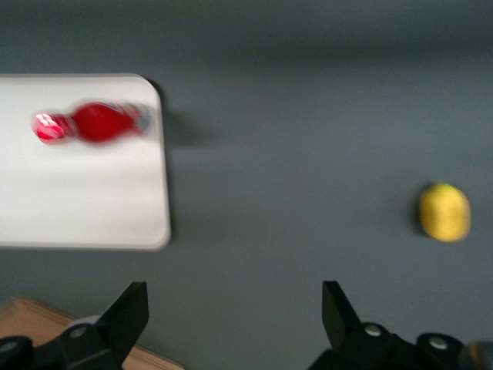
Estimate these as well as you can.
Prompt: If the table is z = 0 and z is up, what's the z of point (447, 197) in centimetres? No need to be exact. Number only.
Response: 4

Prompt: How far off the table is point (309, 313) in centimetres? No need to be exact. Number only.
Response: 0

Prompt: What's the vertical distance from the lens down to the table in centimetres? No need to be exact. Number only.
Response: 44

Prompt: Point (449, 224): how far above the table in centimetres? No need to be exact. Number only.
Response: 5

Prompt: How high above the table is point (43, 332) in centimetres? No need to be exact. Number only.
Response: 4

